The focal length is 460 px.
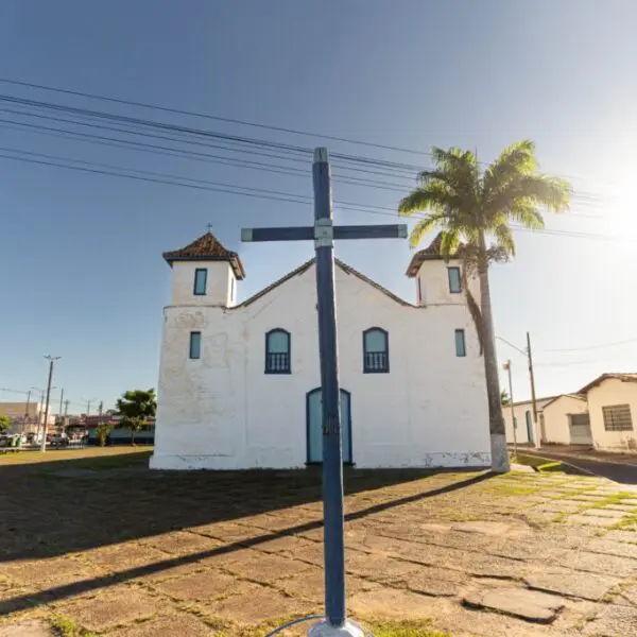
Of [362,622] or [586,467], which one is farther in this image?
[586,467]

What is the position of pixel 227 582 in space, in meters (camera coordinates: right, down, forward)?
(-0.82, 2.39, 4.16)

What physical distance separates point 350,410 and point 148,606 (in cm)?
1319

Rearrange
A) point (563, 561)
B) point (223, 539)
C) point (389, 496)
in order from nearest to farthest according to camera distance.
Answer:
point (563, 561) → point (223, 539) → point (389, 496)

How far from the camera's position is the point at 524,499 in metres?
8.59

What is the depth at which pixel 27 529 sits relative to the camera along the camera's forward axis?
21.5ft

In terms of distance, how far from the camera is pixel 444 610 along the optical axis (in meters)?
3.44

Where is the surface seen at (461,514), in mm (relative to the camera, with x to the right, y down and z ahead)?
(2281, 3129, 7332)

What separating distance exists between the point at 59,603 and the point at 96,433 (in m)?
49.7

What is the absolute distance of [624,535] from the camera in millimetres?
5605

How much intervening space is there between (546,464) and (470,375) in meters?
4.21

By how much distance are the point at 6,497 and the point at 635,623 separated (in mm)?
11226

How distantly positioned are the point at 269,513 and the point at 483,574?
4288 millimetres

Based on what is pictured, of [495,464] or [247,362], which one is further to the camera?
[247,362]

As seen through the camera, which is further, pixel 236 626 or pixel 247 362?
pixel 247 362

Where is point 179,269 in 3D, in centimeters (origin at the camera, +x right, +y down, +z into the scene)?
(-547, -195, 1811)

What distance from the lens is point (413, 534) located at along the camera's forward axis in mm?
5996

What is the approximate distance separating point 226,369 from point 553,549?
1333 centimetres

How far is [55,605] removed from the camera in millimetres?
3645

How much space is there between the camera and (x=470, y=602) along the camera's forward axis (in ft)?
11.8

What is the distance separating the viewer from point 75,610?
11.6 ft

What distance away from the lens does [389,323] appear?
17328mm

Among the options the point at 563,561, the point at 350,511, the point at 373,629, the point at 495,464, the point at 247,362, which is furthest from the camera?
the point at 247,362
